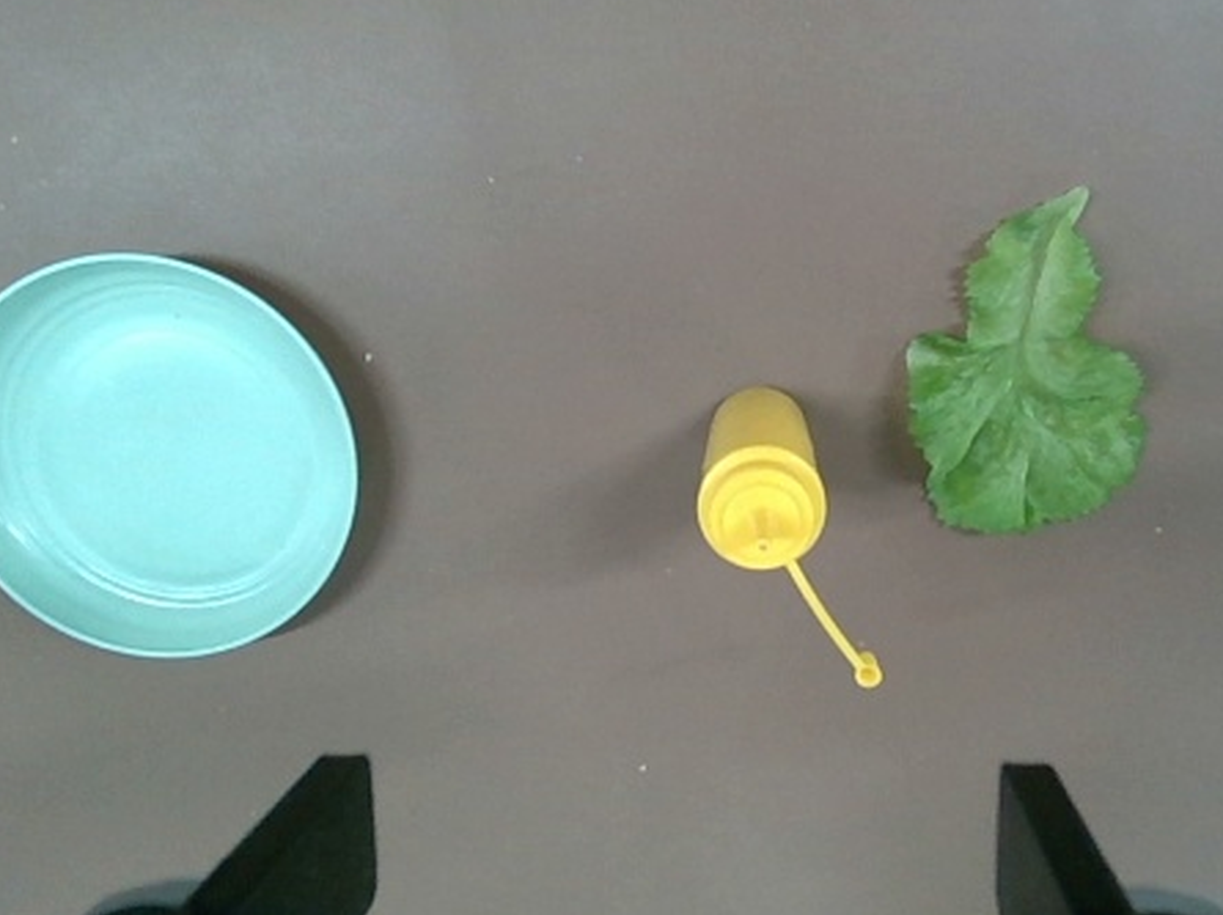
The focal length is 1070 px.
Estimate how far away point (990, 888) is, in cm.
58.3
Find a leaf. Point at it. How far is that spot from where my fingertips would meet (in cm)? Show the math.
Where the fingertips would meet: at (695, 787), depth ~ 16.4 cm
Leaf: at (1023, 421), depth ~ 52.0 cm
Forward = object depth - fingertip depth = 52.0 - 16.4 = 35.6 cm
Right of the fingertips ~ 13.7 cm
Down from the fingertips ~ -4.9 cm
Distance = sqrt(forward**2 + right**2 + down**2) = sqrt(35.6**2 + 13.7**2 + (-4.9)**2) = 38.5 cm
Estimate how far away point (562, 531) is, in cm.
53.8
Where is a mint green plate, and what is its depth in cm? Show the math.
Location: (144, 449)
Edge pixels: (145, 256), (145, 655)
Size in pixels = 655 - 256 = 399 px
True size ~ 19.7 cm
Distance = focal length * true size / size in pixels = 1070 * 19.7 / 399 = 52.8 cm
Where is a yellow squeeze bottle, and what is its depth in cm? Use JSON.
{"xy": [762, 493], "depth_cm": 38.1}
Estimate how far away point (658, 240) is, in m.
0.510
